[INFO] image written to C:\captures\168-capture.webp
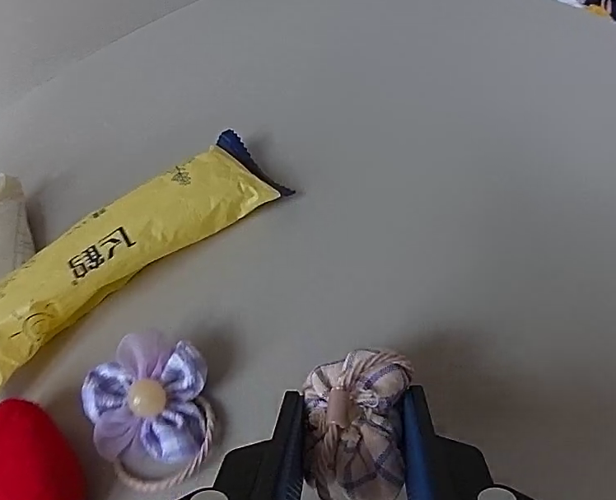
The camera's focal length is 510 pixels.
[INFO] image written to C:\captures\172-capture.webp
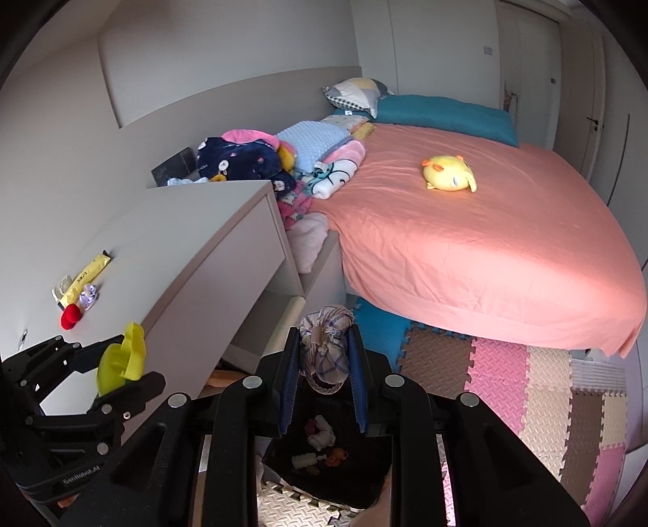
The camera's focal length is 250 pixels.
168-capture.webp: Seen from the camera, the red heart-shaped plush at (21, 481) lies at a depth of 11.6 cm.
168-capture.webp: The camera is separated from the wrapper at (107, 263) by 16.6 cm.
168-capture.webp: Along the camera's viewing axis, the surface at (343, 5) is 32.8 cm out.
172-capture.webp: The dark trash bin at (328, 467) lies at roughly 62.7 cm from the camera.
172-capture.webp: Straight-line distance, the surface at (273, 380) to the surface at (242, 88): 115.9 cm.
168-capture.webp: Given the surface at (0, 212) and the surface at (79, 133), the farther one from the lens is the surface at (79, 133).
